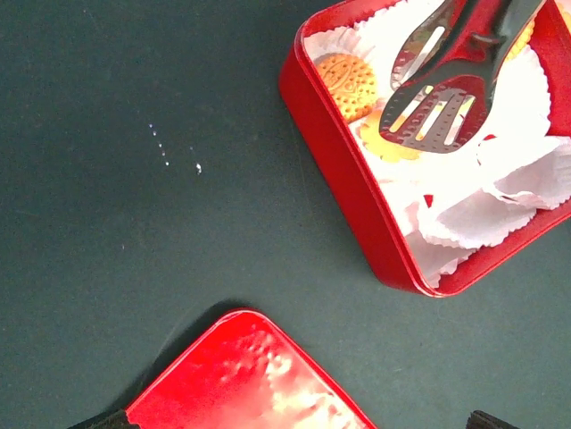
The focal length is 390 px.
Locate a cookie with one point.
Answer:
(380, 143)

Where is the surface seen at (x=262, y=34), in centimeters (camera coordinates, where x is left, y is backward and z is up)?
(1.6, -27.4, 12.6)

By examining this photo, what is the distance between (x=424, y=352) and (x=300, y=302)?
100 millimetres

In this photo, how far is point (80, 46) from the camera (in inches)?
9.84

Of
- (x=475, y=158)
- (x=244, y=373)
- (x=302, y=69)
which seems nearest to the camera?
(x=302, y=69)

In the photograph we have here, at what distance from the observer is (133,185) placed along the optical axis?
0.249 metres

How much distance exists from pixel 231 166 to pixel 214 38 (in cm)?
8.9

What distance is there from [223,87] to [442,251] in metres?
0.187

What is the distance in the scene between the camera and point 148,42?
258mm

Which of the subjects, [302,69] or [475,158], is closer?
[302,69]

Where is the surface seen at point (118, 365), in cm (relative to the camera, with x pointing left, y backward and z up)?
(10.2, -23.9, -9.3)

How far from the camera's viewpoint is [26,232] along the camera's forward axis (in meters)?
0.235

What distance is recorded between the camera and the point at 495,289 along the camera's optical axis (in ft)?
0.960

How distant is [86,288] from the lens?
0.239 metres

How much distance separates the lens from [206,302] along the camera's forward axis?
0.825 ft

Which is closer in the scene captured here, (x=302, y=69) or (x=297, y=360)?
(x=302, y=69)

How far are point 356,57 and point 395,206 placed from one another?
0.107 meters

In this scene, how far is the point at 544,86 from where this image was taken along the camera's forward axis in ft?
0.923
